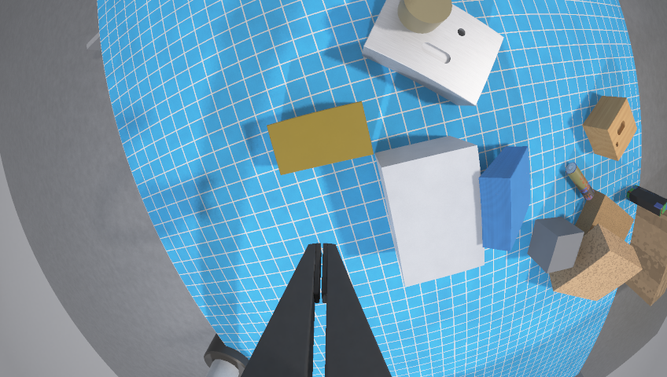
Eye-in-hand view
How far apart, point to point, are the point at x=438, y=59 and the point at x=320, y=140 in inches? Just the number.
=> 5
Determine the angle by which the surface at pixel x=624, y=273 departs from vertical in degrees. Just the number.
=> 63
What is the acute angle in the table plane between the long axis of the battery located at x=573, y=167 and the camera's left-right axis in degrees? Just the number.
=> 33
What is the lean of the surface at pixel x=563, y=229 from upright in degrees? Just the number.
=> 0
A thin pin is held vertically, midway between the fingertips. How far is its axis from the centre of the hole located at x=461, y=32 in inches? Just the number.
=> 7
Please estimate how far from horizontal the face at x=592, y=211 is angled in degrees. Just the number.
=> 89
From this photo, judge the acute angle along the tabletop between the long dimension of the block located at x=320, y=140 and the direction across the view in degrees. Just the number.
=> 14
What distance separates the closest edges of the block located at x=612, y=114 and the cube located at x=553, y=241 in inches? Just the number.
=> 4
